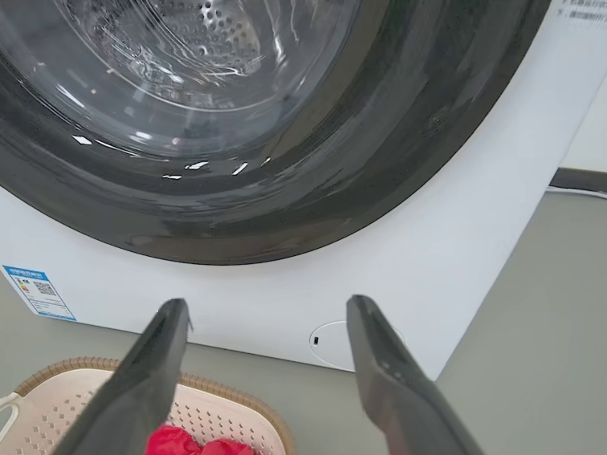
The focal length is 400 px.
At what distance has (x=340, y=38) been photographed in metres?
0.243

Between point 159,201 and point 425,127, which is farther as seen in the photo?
point 159,201

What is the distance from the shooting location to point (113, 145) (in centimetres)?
32.5

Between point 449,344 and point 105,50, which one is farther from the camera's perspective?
point 449,344

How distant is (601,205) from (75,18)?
0.847m

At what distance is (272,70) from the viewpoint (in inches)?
10.77

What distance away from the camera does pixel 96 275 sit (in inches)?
18.17

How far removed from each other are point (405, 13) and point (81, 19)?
22.9 centimetres

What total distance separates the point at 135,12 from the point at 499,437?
1.841ft

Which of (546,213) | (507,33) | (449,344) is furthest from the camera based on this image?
(546,213)

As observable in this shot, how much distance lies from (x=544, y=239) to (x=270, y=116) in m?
0.588

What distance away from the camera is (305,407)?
0.490 metres

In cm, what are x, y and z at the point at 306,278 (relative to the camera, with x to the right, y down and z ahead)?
(0.2, 5.2, 39.7)

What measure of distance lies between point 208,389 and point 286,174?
0.230 meters

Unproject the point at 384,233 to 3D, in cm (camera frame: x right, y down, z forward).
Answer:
(6.6, 0.5, 33.8)

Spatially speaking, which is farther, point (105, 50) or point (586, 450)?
point (586, 450)

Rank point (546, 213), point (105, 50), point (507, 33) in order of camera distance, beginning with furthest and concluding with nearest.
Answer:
point (546, 213) > point (105, 50) > point (507, 33)

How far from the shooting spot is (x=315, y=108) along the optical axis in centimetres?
26.8

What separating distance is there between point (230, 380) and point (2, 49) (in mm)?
434

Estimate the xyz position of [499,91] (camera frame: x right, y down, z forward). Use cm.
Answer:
(10.5, -7.4, 22.9)

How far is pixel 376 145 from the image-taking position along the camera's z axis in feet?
0.860

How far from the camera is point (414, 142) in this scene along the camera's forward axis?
0.826 ft

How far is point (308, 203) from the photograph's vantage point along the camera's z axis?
0.304 meters
